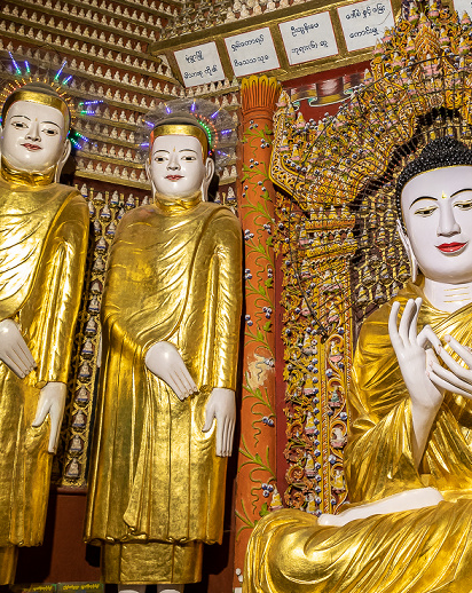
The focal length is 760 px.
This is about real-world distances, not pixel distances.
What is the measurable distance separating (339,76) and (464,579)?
146 inches

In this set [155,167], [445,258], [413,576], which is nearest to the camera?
[413,576]

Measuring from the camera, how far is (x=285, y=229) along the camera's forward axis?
513 cm

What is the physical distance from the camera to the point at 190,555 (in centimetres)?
409

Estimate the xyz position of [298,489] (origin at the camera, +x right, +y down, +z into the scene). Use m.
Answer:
(0.37, 1.14, 4.49)

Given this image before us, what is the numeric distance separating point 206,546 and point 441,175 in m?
2.53

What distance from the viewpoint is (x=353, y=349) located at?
4631 millimetres

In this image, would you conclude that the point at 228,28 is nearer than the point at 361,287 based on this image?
No

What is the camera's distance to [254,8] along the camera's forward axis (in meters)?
5.57

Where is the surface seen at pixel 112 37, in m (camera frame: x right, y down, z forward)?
(-0.97, -2.04, 5.93)

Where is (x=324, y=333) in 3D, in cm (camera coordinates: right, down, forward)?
(55, 23, 468)

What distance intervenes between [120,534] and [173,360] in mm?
972

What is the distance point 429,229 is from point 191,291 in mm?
1474

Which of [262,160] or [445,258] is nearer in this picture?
[445,258]

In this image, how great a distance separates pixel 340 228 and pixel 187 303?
103 centimetres

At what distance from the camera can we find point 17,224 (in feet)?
15.4

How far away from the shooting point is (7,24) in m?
5.63

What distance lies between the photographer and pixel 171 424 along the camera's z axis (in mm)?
4275

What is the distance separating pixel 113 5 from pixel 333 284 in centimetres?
321

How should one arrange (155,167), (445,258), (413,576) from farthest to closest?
(155,167), (445,258), (413,576)

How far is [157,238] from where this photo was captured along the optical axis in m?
4.79

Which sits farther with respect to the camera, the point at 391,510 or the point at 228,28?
the point at 228,28

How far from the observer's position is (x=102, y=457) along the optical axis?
4.29 meters
